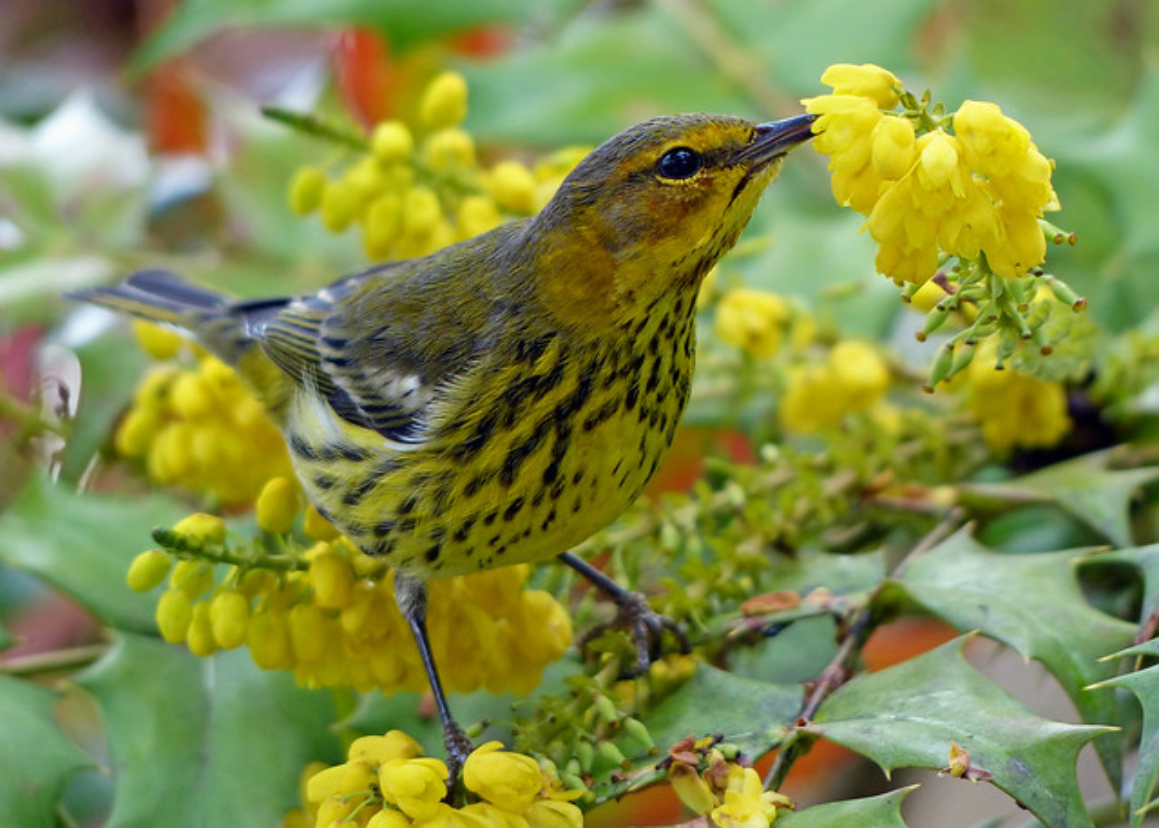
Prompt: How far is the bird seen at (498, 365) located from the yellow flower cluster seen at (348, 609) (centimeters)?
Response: 4.3 centimetres

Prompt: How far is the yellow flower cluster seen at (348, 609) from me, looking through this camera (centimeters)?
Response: 28.5 centimetres

